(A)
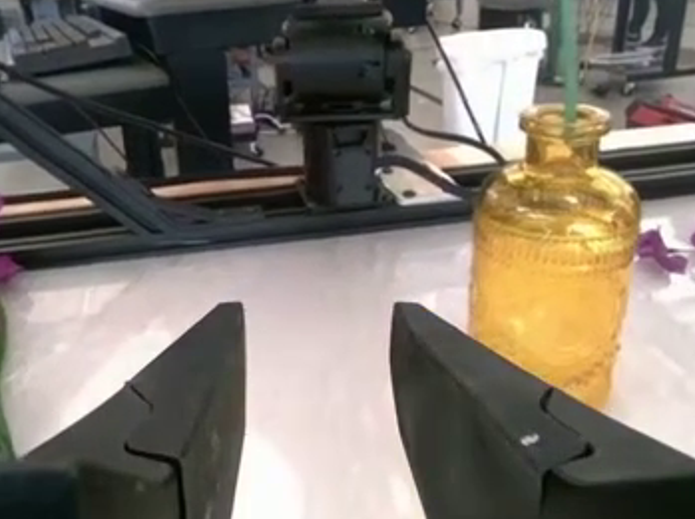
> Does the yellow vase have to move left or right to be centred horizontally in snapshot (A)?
left
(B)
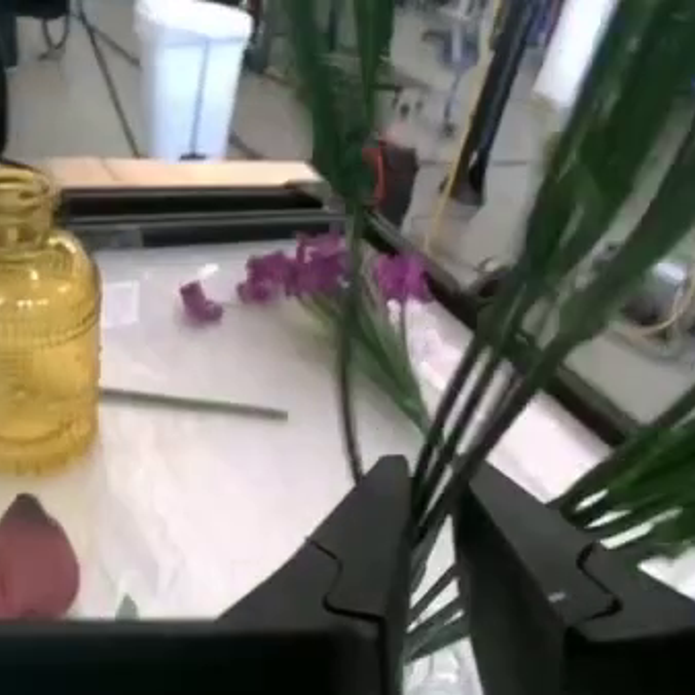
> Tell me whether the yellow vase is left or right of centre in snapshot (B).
left
